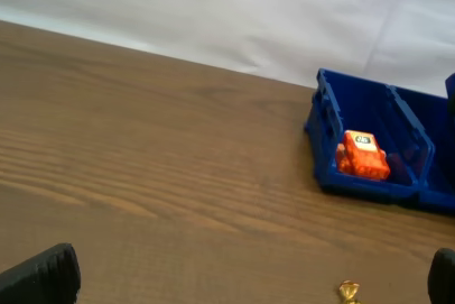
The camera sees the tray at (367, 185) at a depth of 37.6 cm.
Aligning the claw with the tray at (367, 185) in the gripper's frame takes 10.9 cm right and 14.0 cm down.
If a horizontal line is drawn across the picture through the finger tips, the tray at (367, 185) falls above it.
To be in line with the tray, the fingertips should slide 10.9 cm right.
